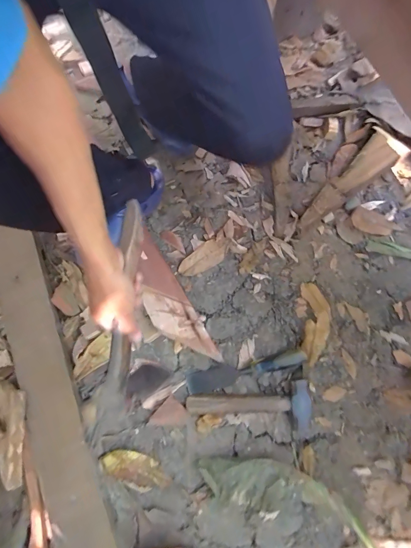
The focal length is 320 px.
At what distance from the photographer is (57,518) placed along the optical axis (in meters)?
0.54

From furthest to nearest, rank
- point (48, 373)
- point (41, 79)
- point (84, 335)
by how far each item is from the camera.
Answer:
point (84, 335) > point (48, 373) > point (41, 79)

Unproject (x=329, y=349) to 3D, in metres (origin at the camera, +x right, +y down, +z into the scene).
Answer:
(0.253, 0.154, 0.662)

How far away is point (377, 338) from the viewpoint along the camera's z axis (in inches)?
26.26

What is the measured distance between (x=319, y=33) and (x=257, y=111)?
0.71m

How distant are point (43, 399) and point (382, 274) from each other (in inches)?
28.67

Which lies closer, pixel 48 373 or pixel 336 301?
pixel 48 373

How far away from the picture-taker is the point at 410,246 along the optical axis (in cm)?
71.8

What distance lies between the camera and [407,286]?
696 millimetres

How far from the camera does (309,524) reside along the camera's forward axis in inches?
23.04

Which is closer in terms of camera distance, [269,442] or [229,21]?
[229,21]

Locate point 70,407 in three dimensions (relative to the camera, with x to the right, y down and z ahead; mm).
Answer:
(-247, 245, 594)

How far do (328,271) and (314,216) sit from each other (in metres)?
0.13

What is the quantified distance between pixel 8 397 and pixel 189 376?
0.32 metres

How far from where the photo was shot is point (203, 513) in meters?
0.59

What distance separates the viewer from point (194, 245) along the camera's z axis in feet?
2.43

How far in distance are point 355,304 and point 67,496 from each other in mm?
646

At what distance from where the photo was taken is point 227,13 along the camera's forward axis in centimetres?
38.8

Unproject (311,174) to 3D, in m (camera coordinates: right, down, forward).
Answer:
(0.254, -0.238, 0.781)

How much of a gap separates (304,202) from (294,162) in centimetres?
10.4

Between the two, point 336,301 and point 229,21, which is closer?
point 229,21

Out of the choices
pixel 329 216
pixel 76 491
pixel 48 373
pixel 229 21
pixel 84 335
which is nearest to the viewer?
pixel 229 21

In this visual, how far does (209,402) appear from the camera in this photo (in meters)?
0.63
